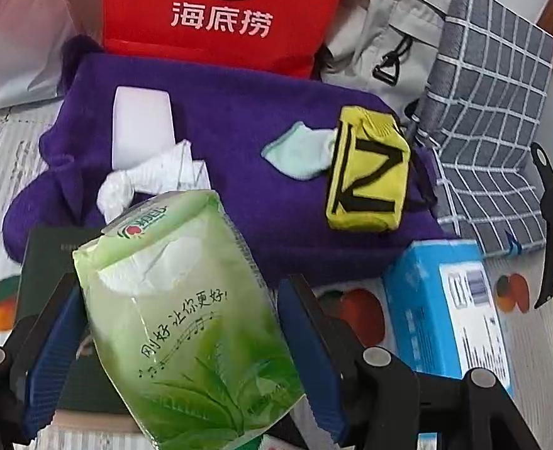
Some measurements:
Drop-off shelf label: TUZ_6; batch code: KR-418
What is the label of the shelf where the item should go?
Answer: TUZ_6
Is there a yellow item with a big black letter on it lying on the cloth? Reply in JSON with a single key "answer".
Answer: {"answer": "yes"}
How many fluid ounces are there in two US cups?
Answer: Two US cups equal 16 US fluid ounces.
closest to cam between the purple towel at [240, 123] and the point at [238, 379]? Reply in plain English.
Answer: The point at [238, 379], by the look of it.
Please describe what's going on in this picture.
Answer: A gripper with dark fingers is at a green soft package with Chinese writing and leaf designs. Behind it, a purple cloth holds a white block, a crumpled white item, a pale mint item and a yellow item with black markings. A red item with white Chinese characters, a blue and white box and grey checked fabric surround the cloth.
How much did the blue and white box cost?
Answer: Can't tell from the photo.
